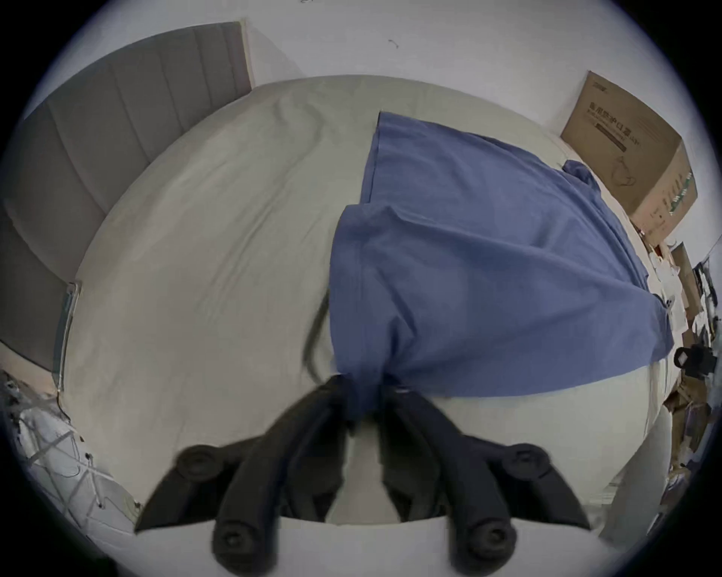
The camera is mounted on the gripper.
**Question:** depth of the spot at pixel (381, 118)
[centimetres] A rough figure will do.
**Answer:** 26

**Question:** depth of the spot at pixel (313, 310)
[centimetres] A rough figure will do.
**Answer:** 13

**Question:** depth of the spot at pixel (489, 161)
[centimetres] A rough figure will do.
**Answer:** 22

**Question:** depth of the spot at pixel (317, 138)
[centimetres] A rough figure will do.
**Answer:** 23

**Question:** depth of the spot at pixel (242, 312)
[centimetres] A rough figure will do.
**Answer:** 13

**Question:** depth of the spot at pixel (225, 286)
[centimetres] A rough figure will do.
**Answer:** 13

